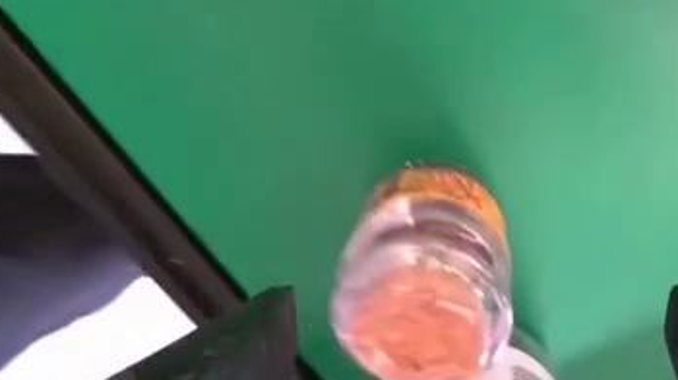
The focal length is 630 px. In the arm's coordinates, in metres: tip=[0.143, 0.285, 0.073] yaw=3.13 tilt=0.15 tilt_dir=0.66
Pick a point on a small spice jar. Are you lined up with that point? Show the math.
Small spice jar: pixel (425, 276)
Spot straight below the gripper: (502, 151)
Gap right in the picture ≈ -0.015 m
Gap up in the picture ≈ -0.008 m
Picture right, in the arm's axes = (cos(yaw), sin(yaw)) = (cos(3.13), sin(3.13)) = (-1.000, 0.012)
Picture up, in the arm's axes = (-sin(yaw), cos(yaw)) = (-0.012, -1.000)
Move = gap right * picture right + gap up * picture up = -0.015 * (-1.000, 0.012) + (-0.008) * (-0.012, -1.000) = (0.015, 0.008) m
Target = tip + move = (0.143, 0.285) + (0.015, 0.008) = (0.158, 0.293) m
Length of the move = sqrt(0.015^2 + 0.008^2) = 0.017 m
Lined up (within 0.02 m)? 0.017 < 0.02, so yes
